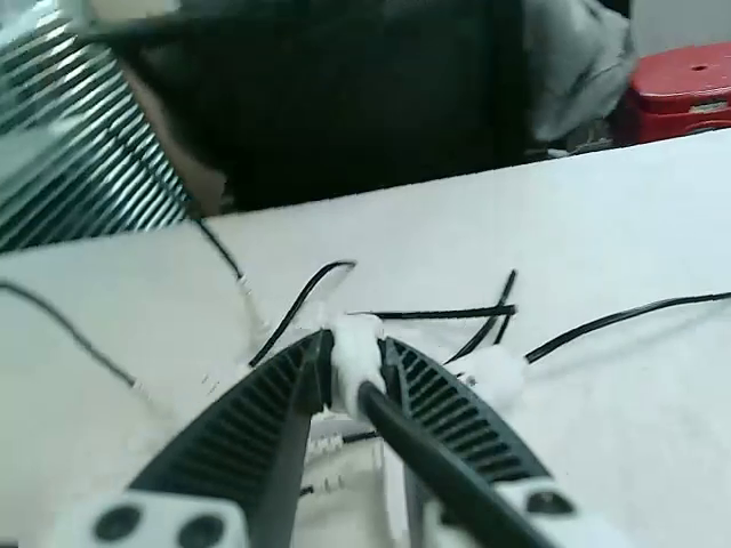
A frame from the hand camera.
Tell me the distance from the camera to the white connector at 355,360. A rough figure will do. Reply in plain English.
Answer: The image puts the white connector at 355,360 at a depth of 12 cm.
Could you work out the distance between the spot at 483,41 and the spot at 200,42? A rough figure will do. Reply in plain English.
Answer: A straight line from the spot at 483,41 to the spot at 200,42 would be 27 cm long.
Please estimate how far the spot at 587,311 lies from the white connector at 355,360. A rough figure will do. Reply in plain English.
Answer: As the crow flies, the spot at 587,311 to the white connector at 355,360 is 23 cm.
how far between the spot at 481,107 and the spot at 239,262
A rough figure will do. Reply in plain English.
Answer: The distance from the spot at 481,107 to the spot at 239,262 is 31 cm.
what is distance of the spot at 587,311 to the camera
A rough figure will do. Reply in plain English.
Answer: The distance from the camera to the spot at 587,311 is 31 cm.
What's the spatial distance between the spot at 115,183 and the spot at 319,262? A rough figure will do. Reply in plain English.
Answer: The estimated distance from the spot at 319,262 to the spot at 115,183 is 60 cm.
